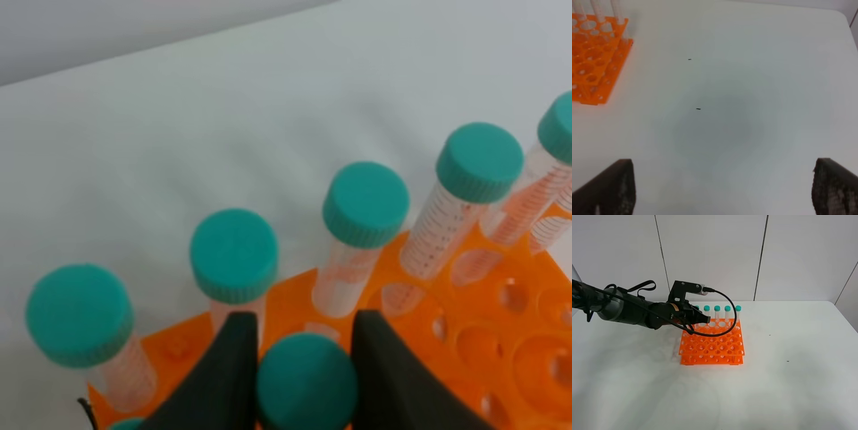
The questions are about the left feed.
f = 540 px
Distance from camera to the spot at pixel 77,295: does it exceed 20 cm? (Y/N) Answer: N.
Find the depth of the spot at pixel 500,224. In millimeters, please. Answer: Approx. 169 mm.
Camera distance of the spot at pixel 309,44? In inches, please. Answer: Approx. 11.1 in.
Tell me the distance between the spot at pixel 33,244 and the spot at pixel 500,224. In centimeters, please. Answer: Approx. 15.8 cm.
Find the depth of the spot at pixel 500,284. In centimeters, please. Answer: Approx. 17.7 cm.
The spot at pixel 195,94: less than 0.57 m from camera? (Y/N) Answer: Y.
